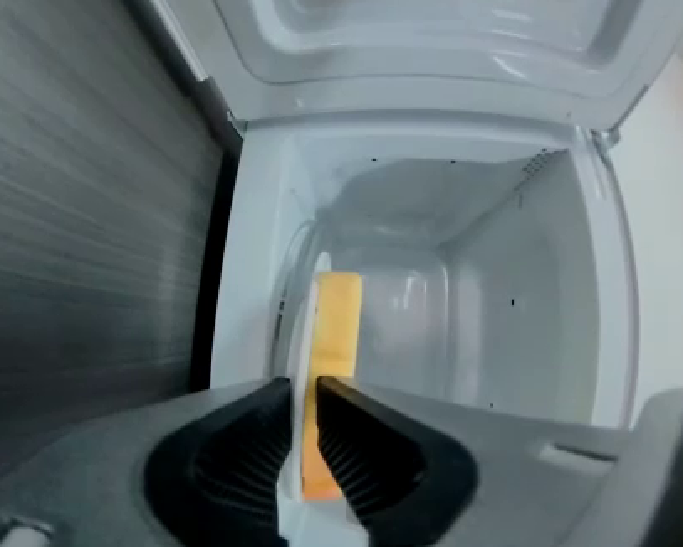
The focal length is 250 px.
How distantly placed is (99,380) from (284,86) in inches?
6.09

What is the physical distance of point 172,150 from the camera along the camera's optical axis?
0.328ft

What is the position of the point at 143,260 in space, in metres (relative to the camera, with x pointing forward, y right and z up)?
(0.091, -0.086, 0.005)

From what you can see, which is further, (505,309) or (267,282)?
(505,309)

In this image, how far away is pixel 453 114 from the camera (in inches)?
4.84

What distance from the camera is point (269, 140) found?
0.132 m

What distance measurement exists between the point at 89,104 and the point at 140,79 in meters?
0.031

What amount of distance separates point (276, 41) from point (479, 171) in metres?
0.159

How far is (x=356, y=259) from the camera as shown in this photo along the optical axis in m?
0.388

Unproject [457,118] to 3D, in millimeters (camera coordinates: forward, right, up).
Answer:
(124, 67, 86)

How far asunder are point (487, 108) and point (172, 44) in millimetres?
161

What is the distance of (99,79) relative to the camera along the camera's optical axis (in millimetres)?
53

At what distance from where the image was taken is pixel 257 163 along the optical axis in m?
0.131

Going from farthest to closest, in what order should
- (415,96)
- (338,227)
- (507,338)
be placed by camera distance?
(338,227) > (507,338) > (415,96)

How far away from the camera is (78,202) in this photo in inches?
2.26

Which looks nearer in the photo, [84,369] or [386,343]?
[84,369]

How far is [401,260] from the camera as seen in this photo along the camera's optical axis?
1.279 feet

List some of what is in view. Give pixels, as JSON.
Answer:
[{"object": "white plate", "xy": [309, 336]}]
